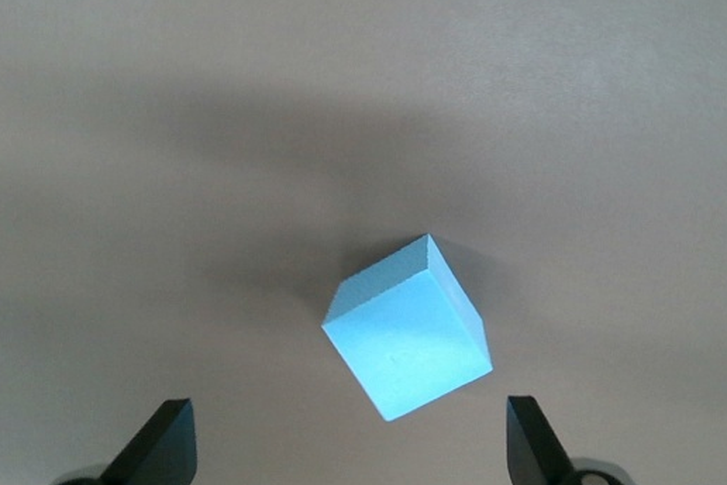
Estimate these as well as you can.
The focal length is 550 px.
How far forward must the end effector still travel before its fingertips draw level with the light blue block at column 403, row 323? 0.088 m
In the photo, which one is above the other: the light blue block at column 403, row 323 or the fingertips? the light blue block at column 403, row 323
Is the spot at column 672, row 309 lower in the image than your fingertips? no
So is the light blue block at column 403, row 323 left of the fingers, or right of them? right
